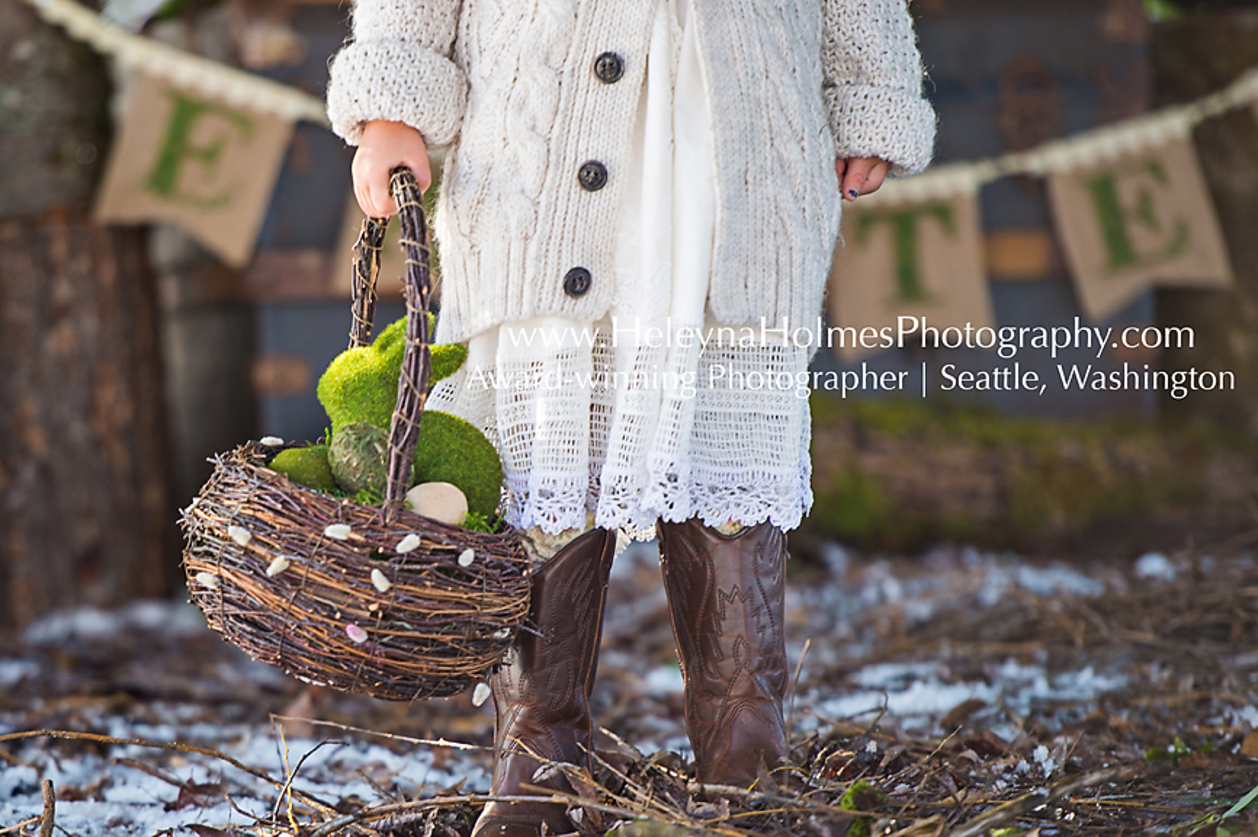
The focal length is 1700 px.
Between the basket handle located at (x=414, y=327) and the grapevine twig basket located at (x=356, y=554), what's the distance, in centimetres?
17.0 cm
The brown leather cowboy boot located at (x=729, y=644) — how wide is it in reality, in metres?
0.089 m
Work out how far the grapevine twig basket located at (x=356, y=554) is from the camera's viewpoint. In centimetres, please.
118.0 cm
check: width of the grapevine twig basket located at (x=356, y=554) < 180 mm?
No
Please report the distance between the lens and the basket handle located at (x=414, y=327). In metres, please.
1.225 m
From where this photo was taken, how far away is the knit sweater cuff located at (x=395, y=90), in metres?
1.309 m
